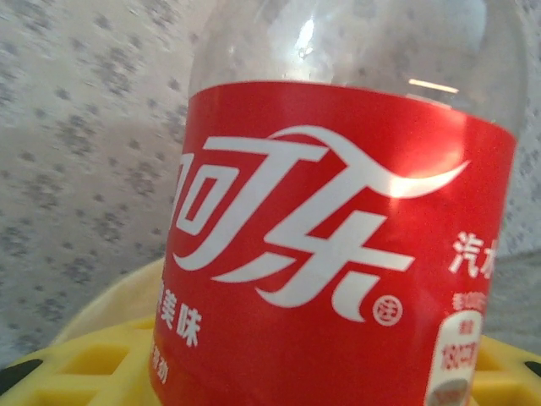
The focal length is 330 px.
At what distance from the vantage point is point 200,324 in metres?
0.058

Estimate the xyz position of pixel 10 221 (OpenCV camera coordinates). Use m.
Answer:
(-0.326, 0.022, 0.405)

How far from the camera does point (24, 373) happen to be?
0.060m

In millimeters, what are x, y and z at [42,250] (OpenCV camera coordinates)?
(-308, 63, 436)

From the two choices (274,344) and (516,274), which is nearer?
(274,344)

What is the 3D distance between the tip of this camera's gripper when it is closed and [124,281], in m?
0.208

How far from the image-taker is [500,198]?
2.39 inches

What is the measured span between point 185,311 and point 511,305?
2.368ft

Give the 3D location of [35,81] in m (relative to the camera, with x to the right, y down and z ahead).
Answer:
(-0.247, -0.125, 0.338)

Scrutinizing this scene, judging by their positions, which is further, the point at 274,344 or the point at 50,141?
the point at 50,141

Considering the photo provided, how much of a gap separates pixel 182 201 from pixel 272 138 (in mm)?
25

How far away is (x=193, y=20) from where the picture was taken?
0.346 metres

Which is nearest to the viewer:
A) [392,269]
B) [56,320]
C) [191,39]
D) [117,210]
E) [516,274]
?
[392,269]

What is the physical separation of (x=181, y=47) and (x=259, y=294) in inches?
14.44

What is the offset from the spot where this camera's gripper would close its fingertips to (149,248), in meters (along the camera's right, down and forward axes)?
(-0.182, 0.029, 0.383)

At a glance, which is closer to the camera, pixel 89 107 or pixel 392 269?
pixel 392 269

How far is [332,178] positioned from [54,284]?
0.538m

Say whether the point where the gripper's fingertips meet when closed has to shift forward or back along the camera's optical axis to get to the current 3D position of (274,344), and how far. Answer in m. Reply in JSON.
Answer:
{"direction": "back", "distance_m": 0.041}

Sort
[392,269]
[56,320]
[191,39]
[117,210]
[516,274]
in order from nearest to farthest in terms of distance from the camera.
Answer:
[392,269], [191,39], [117,210], [56,320], [516,274]

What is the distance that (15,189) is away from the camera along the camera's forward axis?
387 millimetres

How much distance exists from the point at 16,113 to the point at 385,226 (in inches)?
16.83

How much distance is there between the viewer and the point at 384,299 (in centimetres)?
5.1

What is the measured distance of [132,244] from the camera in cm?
46.5

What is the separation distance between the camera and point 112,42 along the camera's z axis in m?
0.338

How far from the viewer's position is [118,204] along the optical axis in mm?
429

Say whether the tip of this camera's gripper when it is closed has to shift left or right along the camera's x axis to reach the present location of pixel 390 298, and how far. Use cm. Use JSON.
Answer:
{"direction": "right", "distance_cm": 1.6}
